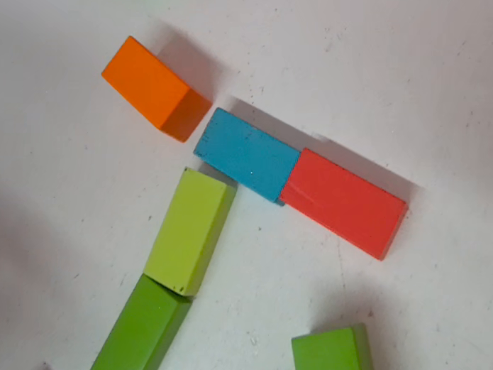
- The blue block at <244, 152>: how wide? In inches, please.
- ~1.2in.
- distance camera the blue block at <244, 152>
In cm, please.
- ~26.7cm.
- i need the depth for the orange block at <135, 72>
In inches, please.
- ~11.3in.
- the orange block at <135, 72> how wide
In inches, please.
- ~1.1in.
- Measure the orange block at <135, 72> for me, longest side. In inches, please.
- ~2.6in.
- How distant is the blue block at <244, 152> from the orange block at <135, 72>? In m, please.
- ~0.083m.
